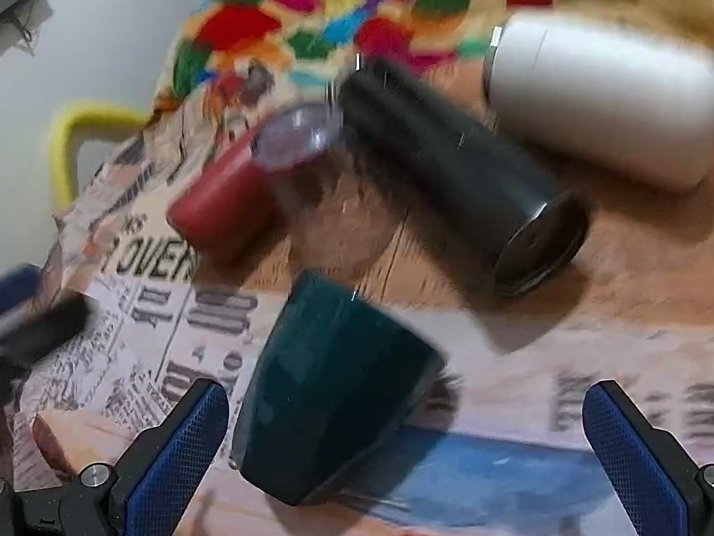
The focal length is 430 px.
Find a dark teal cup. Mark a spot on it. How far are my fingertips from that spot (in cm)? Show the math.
Where the fingertips would meet: at (405, 384), depth ~ 12.9 cm
Dark teal cup: at (340, 375), depth ~ 14.3 cm
Ahead = object depth - fingertip depth = 14.3 - 12.9 = 1.4 cm
Right of the fingertips ~ -2.2 cm
Down from the fingertips ~ 0.1 cm
Straight-line distance = sqrt(ahead**2 + right**2 + down**2) = sqrt(1.4**2 + (-2.2)**2 + 0.1**2) = 2.6 cm
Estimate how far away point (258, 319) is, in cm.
25.5
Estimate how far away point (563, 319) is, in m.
0.203
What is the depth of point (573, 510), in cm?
15.2
